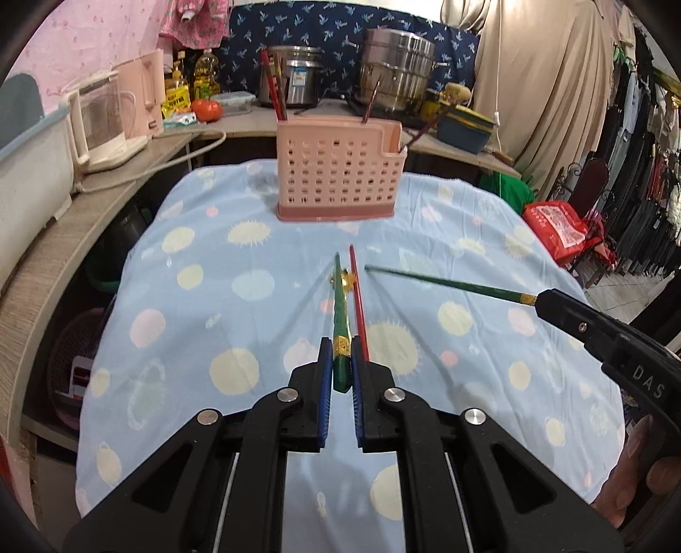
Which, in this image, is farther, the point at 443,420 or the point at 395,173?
the point at 395,173

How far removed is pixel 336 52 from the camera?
86.3 cm

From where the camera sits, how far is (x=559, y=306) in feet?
0.381

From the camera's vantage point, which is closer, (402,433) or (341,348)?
(402,433)

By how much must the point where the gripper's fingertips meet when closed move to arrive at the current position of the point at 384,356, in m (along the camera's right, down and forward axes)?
(0.042, 0.042, 0.110)

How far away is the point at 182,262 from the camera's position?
0.944ft

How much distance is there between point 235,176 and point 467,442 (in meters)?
0.474

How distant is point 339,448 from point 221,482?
0.154 metres

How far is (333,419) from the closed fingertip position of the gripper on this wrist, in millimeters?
105

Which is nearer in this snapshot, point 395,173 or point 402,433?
point 402,433

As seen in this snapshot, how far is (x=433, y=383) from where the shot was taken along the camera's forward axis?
22.4cm

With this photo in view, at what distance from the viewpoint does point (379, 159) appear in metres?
0.335

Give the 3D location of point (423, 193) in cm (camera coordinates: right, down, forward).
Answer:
(15.6, -15.8, 46.5)

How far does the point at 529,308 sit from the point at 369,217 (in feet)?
0.915

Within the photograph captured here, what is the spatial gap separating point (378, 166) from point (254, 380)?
308 mm

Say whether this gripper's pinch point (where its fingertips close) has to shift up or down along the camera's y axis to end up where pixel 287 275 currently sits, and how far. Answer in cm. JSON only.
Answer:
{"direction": "up", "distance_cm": 3.6}

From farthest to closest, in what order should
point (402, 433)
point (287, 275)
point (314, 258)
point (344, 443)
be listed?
point (314, 258)
point (287, 275)
point (344, 443)
point (402, 433)

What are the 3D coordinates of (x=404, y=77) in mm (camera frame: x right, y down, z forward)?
(214, -669, 678)

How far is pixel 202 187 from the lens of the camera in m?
0.388

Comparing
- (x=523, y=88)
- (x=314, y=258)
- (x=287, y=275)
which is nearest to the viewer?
(x=287, y=275)

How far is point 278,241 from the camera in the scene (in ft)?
1.100

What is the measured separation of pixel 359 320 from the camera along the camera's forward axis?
0.265 m

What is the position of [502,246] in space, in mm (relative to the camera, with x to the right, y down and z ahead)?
(278, -51, 389)

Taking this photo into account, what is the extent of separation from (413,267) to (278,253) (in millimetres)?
174

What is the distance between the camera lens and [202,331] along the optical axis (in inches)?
9.05

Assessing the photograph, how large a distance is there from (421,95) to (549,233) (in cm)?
74.3

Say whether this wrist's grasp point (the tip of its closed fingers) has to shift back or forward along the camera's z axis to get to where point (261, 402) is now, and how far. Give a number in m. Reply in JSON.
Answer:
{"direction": "back", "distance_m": 0.056}
